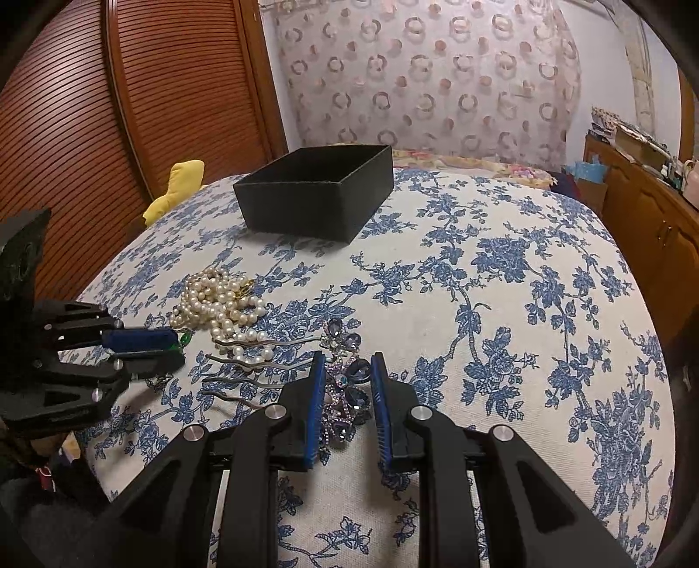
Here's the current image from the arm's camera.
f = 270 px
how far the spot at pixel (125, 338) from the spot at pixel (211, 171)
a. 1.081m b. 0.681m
a.

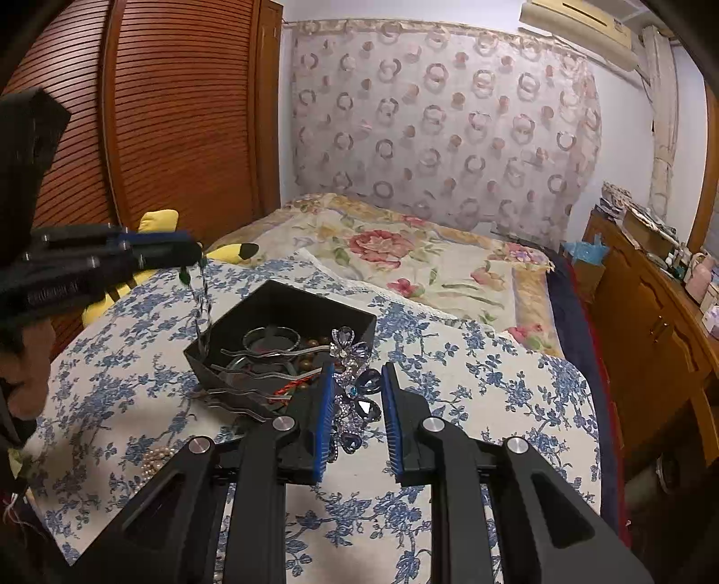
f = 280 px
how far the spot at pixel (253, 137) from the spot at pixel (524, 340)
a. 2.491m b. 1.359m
b.

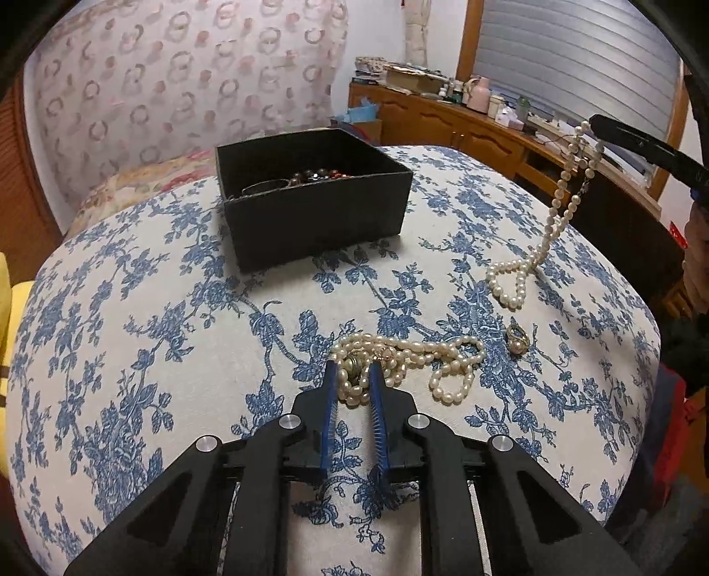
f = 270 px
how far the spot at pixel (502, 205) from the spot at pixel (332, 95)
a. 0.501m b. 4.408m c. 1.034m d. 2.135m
d.

